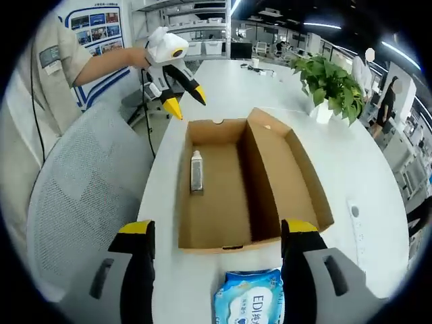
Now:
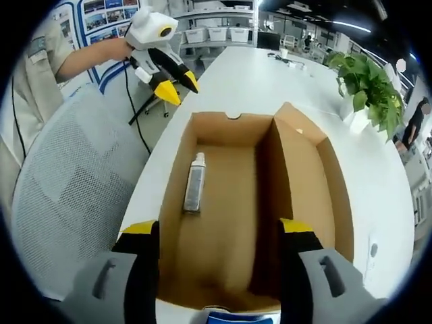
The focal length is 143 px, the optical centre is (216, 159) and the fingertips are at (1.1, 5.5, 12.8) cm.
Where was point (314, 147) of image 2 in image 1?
[282, 138]
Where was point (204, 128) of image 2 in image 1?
[198, 132]
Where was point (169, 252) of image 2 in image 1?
[186, 219]
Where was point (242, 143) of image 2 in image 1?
[226, 141]
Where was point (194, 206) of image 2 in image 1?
[199, 186]
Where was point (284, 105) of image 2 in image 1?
[253, 110]
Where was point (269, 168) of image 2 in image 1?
[248, 155]
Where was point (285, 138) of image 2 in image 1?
[257, 135]
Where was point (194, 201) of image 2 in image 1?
[198, 183]
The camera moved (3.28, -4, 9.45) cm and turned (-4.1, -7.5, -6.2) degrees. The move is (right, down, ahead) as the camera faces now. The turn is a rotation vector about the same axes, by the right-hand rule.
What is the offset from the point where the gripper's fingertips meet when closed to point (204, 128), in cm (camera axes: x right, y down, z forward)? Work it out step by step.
Same point in image 1: (198, 132)
Lens distortion: small
With the camera's turn undone = (198, 132) rotated by (4.1, 7.5, 6.2) degrees = (220, 121)
Parallax in x = 220 − 204 = 16 px
Pixels from centre = 220 − 216 = 4 px
Depth = (focal length × move right − pixels from centre × move ahead) / parallax = (143 × 3.28 − 4 × 9.45) / 16 = (469.04 − 37.8) / 16 = 431.24 / 16 = 27.0 cm
Right of the camera ≈ -2.4 cm
Down from the camera ≈ -6.0 cm
Offset = (right, down, depth) − fingertips = (-2.4, -6.0, 27.0) − (1.1, 5.5, 12.8) = (-3.5, -11.5, 14.2) cm
Is that point where the fingertips would close? no
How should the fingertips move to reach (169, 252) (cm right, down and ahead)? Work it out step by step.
Same point in image 1: (186, 219)
Lens distortion: too large to triangulate
Estimated depth ≈ 16.0 cm
Right of the camera ≈ -6.6 cm
Down from the camera ≈ 13.0 cm
Offset = (right, down, depth) − fingertips = (-6.6, 13.0, 16.0) − (1.1, 5.5, 12.8) = (-7.7, 7.5, 3.2) cm
Is that point where the fingertips would close? no
